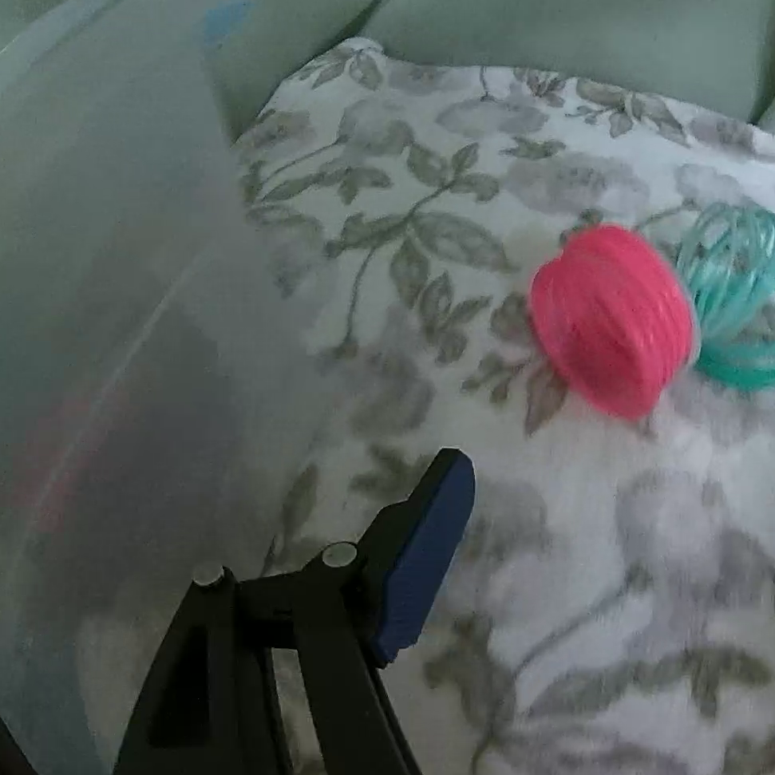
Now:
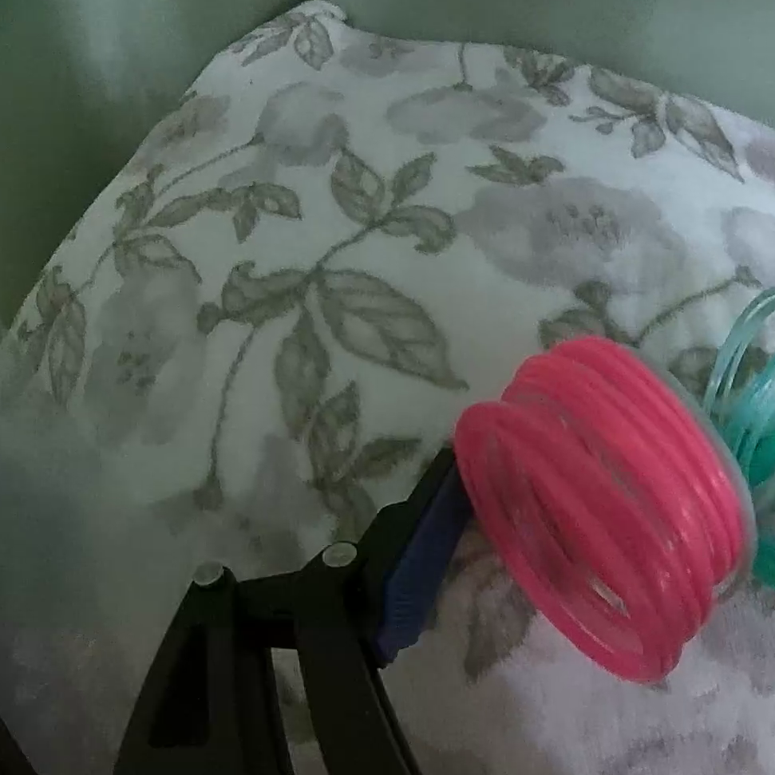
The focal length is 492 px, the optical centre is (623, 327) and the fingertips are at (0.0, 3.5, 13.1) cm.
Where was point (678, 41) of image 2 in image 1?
[636, 55]
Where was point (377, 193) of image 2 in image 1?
[443, 169]
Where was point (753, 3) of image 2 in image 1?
[684, 24]
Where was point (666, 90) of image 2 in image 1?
[631, 90]
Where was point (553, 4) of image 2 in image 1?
[543, 34]
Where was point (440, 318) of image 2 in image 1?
[496, 235]
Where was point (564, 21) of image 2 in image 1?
[553, 46]
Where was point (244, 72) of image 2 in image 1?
[315, 93]
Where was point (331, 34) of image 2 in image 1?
[378, 64]
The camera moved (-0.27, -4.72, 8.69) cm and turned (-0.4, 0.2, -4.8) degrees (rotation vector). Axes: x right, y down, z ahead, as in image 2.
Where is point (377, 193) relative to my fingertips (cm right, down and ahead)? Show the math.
In image 1: (443, 169)
Lens distortion: too large to triangulate
Estimated depth ≈ 15.6 cm
Right of the camera ≈ -8.8 cm
Down from the camera ≈ -4.8 cm
Offset = (right, down, depth) - fingertips = (-8.8, -4.8, 15.6) - (0.0, 3.5, 13.1) = (-8.8, -8.3, 2.5) cm
Between the fingers? no
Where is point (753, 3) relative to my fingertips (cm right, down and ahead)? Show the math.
In image 1: (684, 24)
Lens distortion: too large to triangulate
Estimated depth ≈ 16.6 cm
Right of the camera ≈ 5.4 cm
Down from the camera ≈ -13.5 cm
Offset = (right, down, depth) - fingertips = (5.4, -13.5, 16.6) - (0.0, 3.5, 13.1) = (5.4, -17.0, 3.5) cm
Between the fingers? no
